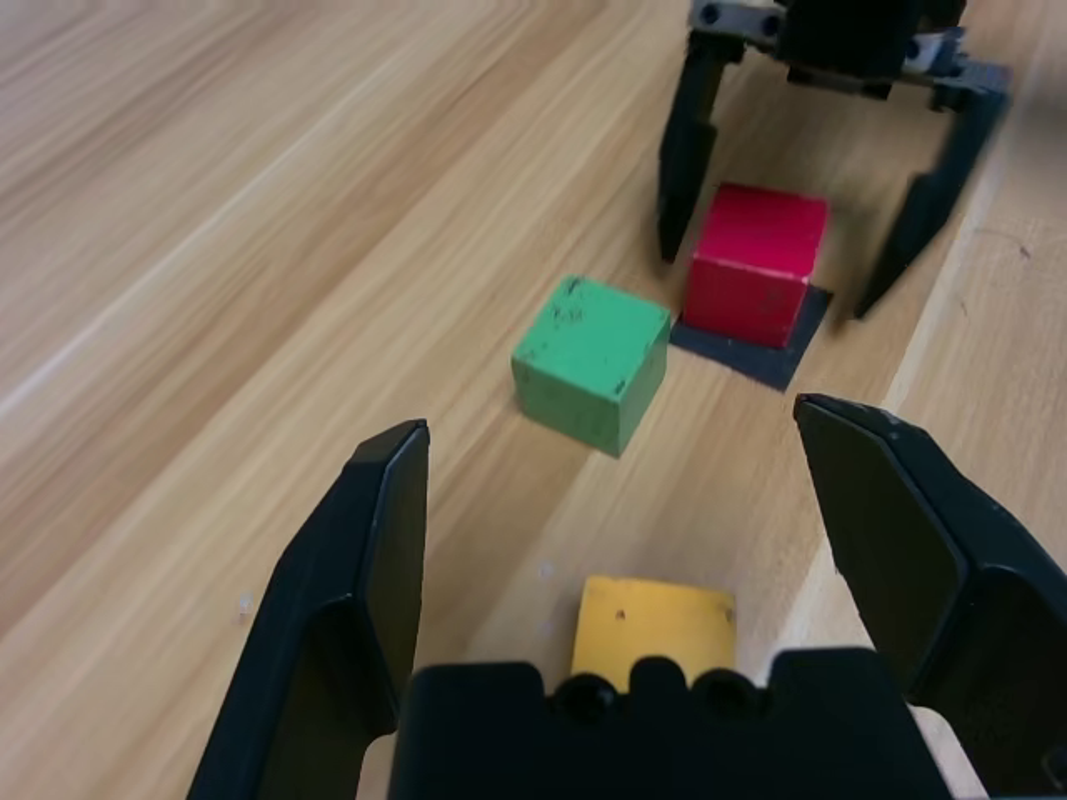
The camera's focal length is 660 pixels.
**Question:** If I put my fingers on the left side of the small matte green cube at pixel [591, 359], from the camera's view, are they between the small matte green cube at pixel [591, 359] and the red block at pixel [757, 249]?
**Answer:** no

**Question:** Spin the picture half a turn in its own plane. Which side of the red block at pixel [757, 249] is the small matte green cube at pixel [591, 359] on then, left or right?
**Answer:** right

